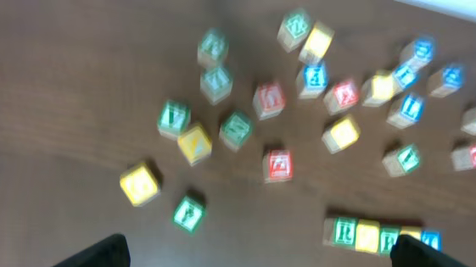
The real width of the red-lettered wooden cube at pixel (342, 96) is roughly 5 cm.
